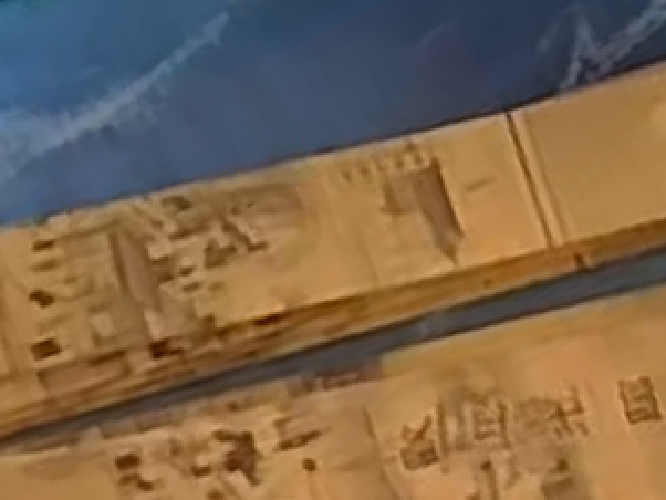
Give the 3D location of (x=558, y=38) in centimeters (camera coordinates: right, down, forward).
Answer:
(4.9, -4.6, 36.7)

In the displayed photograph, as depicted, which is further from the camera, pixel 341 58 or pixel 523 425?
pixel 341 58

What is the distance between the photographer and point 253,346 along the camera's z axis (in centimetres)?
33.3

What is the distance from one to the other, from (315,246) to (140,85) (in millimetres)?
55

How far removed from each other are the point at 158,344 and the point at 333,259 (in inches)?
1.54

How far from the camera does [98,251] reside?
1.087 ft

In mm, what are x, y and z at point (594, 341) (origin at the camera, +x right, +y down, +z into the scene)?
(51, 18, 334)

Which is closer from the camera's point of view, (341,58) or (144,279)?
(144,279)

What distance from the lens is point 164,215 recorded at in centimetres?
33.5

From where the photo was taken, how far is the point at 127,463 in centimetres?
31.2

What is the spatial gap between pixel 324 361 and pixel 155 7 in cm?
8.5

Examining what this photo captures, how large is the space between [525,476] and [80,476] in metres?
0.084

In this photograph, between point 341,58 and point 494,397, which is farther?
point 341,58

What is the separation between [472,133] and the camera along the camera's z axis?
1.137ft

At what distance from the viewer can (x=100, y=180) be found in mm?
350

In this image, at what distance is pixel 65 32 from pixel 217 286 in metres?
0.066

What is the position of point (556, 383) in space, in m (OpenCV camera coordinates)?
(0.043, 0.026, 0.326)

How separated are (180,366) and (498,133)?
0.082 metres

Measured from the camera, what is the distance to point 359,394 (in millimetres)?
327

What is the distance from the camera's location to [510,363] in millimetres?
329

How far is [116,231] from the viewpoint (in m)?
0.333
